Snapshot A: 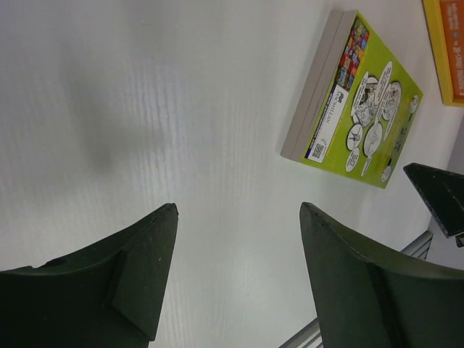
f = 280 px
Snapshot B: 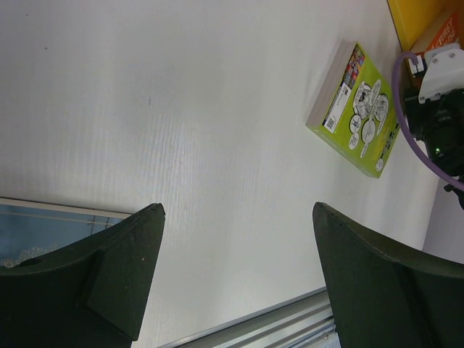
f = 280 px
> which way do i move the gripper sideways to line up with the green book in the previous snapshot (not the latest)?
Right
